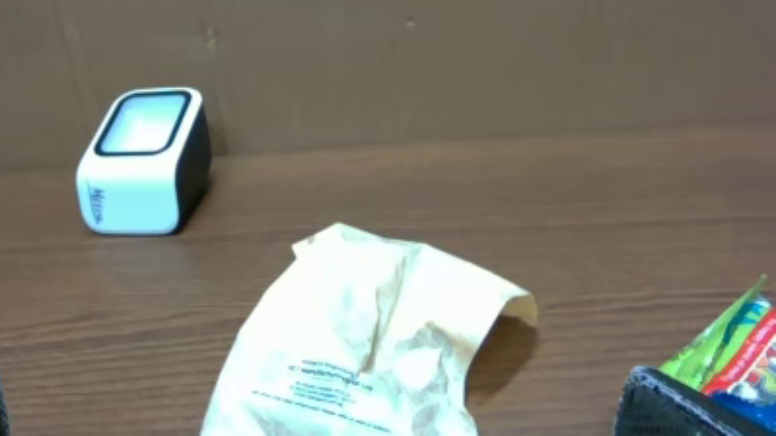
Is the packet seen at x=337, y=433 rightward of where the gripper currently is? Yes.
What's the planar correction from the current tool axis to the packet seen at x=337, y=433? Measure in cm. Move 1.2 centimeters to the right and 14.4 centimeters down.
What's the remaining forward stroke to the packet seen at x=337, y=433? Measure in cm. 12.7 centimeters or so.
